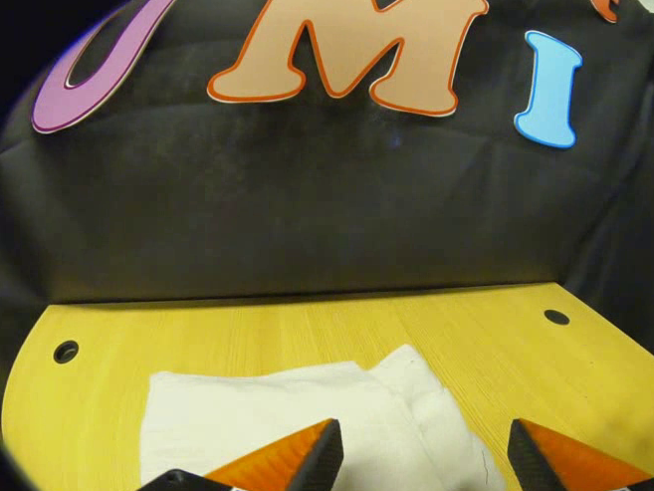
Guess how far the spot at pixel (195, 198) is from the lens. Report lengths in centimetres.
Answer: about 35.2 cm
Tell me the distance between the camera and the spot at pixel (163, 350). Report lengths in centimetres.
Answer: about 35.3 cm
Can you estimate how far the spot at pixel (163, 350) is from the spot at pixel (237, 212) (centimetres)?
Answer: about 21.2 cm
Quick one: depth of the spot at pixel (155, 292) (centimetres)?
Answer: about 39.9 cm
Please report the distance between the lens and the spot at pixel (237, 212). Report lengths in centimetres.
Answer: about 36.7 cm
Measure the spot at pixel (195, 198) to the spot at pixel (237, 246), straight line. Report lengths in centimetres.
Answer: about 8.7 cm
